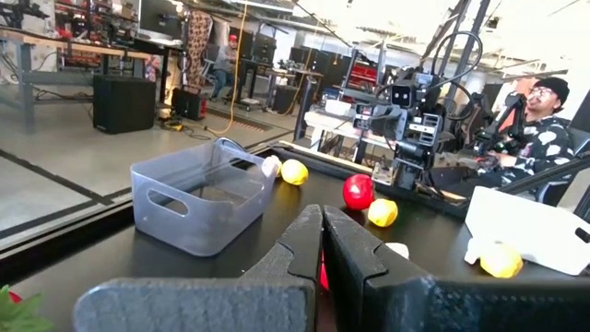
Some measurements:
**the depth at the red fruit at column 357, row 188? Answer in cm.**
56.3

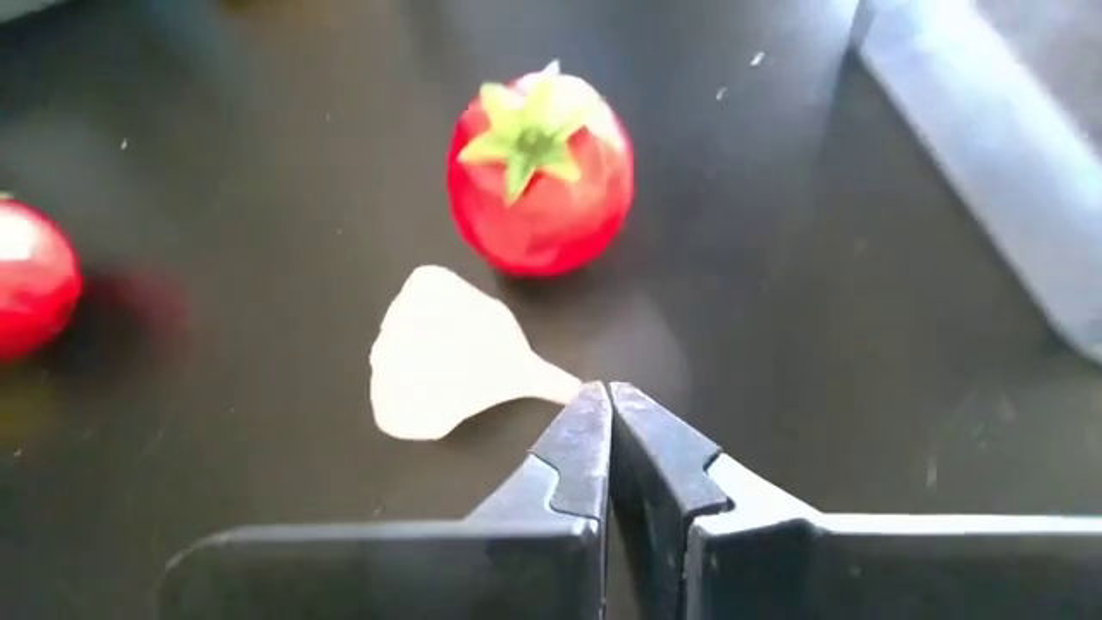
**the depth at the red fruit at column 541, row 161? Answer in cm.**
18.2

